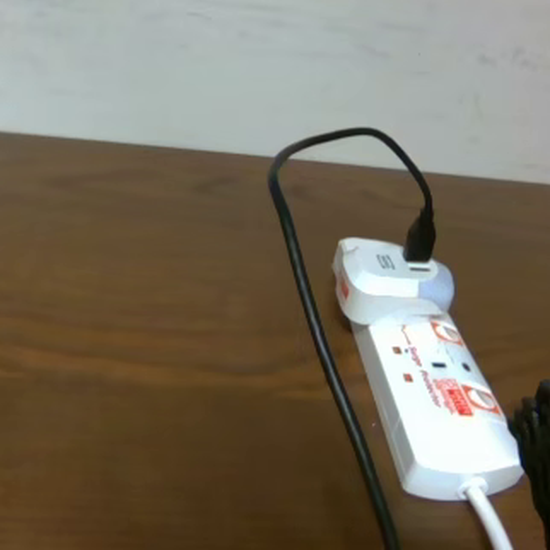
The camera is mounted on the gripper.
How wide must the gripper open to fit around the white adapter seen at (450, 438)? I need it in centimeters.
Around 6.0 cm across.
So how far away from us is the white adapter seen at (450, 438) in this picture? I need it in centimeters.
26.9 cm, roughly.
